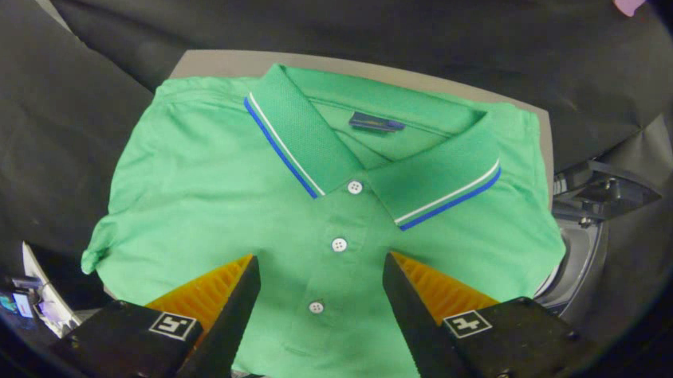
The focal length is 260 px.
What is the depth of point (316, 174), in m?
0.142
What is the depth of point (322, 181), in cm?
14.2
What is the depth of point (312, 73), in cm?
16.0
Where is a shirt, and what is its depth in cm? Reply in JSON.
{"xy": [253, 220], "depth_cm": 14.1}
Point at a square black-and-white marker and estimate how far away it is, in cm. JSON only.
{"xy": [173, 325], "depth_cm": 5.4}
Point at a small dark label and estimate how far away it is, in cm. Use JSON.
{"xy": [375, 123], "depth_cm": 14.5}
